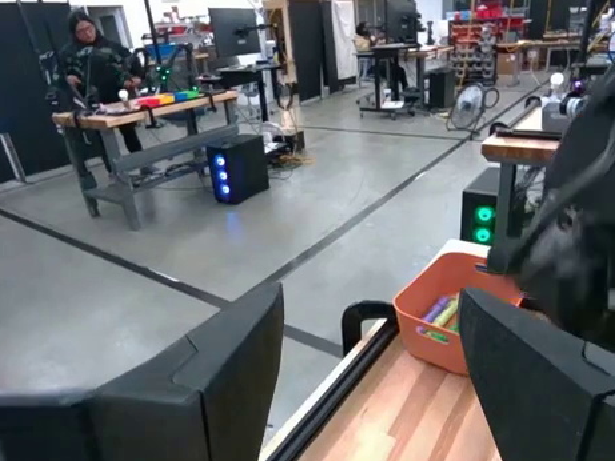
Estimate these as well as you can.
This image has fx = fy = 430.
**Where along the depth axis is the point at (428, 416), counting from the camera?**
Roughly 52.1 cm.

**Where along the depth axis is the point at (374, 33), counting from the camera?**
Roughly 587.8 cm.

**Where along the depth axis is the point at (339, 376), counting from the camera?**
Roughly 57.9 cm.

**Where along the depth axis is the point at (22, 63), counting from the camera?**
Roughly 459.6 cm.

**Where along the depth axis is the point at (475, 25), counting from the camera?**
Roughly 538.3 cm.

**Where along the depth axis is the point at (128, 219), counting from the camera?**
Roughly 362.1 cm.

